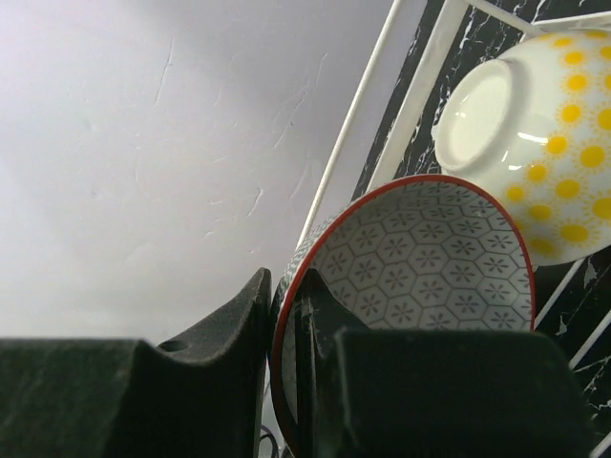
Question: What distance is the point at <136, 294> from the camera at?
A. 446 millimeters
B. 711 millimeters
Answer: B

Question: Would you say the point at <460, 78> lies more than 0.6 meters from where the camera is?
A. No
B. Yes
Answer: A

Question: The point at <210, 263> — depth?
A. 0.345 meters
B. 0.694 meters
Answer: B

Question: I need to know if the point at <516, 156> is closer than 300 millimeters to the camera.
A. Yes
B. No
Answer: A

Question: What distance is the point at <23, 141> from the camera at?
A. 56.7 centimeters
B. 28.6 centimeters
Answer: A

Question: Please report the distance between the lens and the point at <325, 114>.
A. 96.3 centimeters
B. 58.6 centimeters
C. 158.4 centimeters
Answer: B

